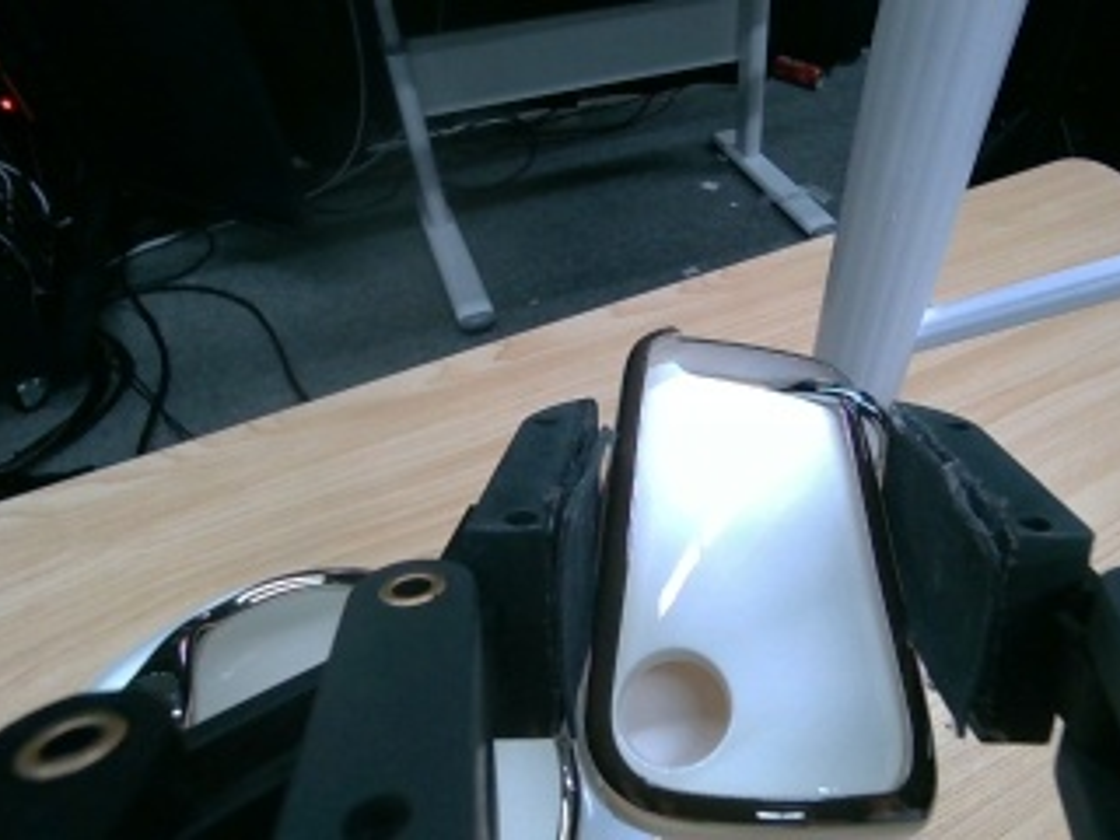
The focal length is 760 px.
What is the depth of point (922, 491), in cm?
8.8
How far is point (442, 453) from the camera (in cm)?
38.2
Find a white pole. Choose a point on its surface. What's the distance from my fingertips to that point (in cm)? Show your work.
Where the fingertips would meet: pixel (733, 471), depth ≈ 11.4 cm
White pole: pixel (943, 40), depth ≈ 10.7 cm
Forward = object depth - fingertip depth = 10.7 - 11.4 = -0.7 cm
Right of the fingertips ≈ 2.9 cm
Down from the fingertips ≈ -6.1 cm
Straight-line distance = √(forward² + right² + down²) = √((-0.7)² + 2.9² + (-6.1)²) = 6.8 cm
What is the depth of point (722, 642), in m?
0.077
